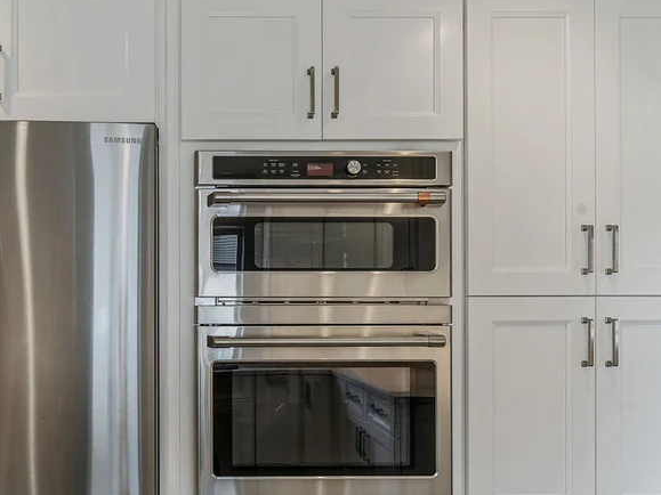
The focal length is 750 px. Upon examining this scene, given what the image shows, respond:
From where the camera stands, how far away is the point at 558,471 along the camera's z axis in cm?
229

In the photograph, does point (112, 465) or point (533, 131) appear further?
point (533, 131)

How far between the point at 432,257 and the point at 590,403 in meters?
0.63

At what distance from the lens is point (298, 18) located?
2.22 metres

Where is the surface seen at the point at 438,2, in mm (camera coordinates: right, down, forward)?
(295, -701, 2306)

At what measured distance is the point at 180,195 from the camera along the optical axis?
2133 millimetres

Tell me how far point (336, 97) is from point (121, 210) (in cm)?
74

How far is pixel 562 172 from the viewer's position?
234 cm

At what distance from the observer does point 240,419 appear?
208 cm

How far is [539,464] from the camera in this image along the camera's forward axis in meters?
2.28

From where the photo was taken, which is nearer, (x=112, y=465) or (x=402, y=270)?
(x=112, y=465)

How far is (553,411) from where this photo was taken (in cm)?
229

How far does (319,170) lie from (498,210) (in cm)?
53

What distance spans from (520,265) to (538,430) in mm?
481

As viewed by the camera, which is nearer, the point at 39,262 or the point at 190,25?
the point at 39,262

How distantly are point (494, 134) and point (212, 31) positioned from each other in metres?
0.86

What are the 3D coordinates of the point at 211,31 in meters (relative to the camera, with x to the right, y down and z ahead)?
(-0.35, -0.62, 2.17)

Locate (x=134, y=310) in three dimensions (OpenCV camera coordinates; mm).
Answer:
(-477, 153, 1769)

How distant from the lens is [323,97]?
2210 mm

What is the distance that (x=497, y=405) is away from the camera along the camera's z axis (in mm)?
2266

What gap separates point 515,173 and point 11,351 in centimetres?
149
